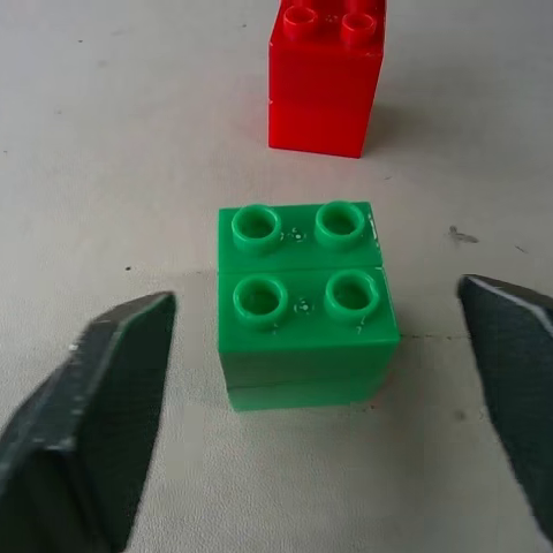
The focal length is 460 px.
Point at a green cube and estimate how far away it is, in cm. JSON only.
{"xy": [308, 334], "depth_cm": 8.3}
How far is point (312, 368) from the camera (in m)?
0.089
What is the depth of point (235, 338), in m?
0.082
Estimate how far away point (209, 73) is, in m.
0.165
